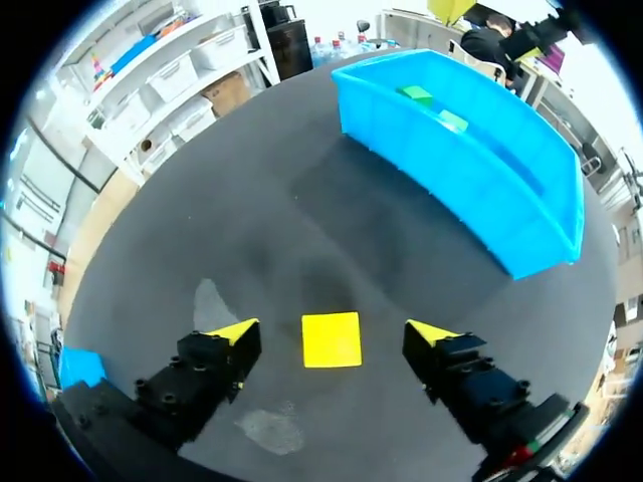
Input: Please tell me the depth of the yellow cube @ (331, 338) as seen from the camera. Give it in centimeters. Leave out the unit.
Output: 10.6
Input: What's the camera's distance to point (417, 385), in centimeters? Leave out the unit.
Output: 11.5
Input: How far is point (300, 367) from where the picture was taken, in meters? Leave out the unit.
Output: 0.127
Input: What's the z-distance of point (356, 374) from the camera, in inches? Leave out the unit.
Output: 4.8
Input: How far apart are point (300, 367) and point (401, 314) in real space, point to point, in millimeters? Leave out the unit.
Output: 78
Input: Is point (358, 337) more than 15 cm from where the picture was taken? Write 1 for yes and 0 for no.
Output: 0
